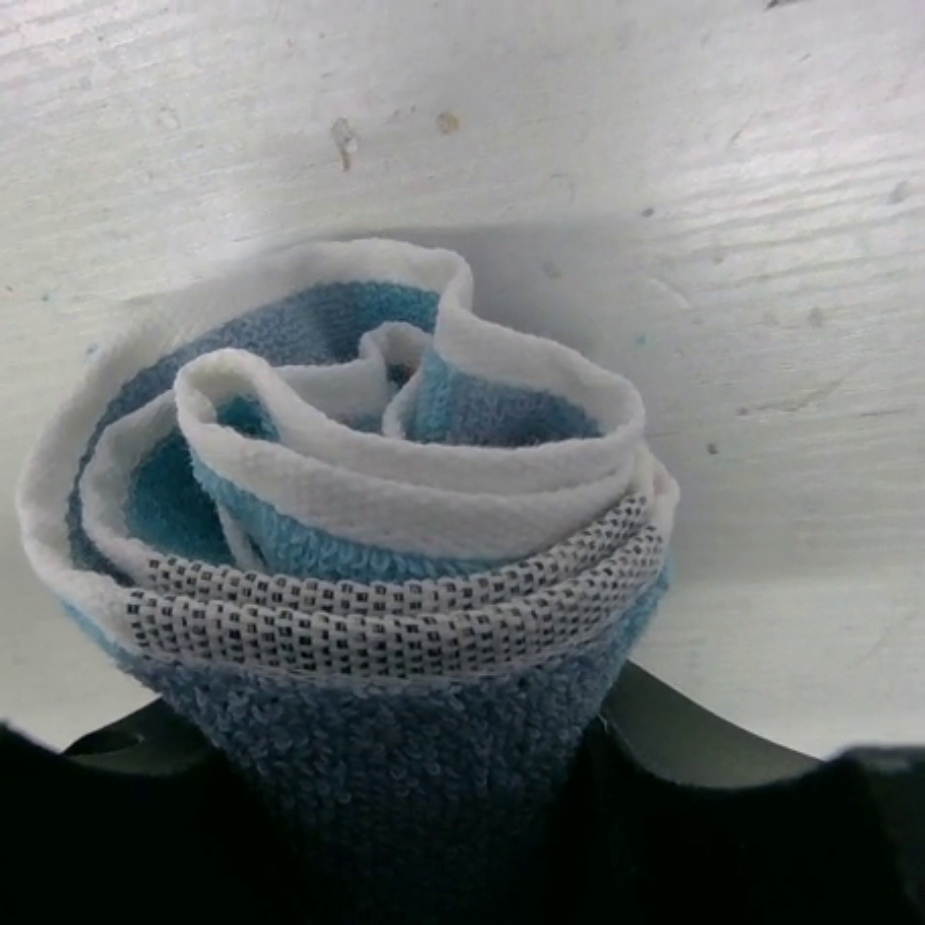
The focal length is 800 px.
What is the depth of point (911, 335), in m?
0.122
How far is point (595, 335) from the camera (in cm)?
12.8
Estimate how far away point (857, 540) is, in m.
0.144
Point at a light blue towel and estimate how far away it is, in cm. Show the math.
Position in the image: (362, 518)
Edges: (202, 725), (642, 410)
Size in the image = √((642 - 202)² + (725 - 410)²) = 541 px
Actual size ≈ 5.8 cm
Distance = focal length · actual size / size in the image = 800 · 5.8 / 541 = 8.6 cm
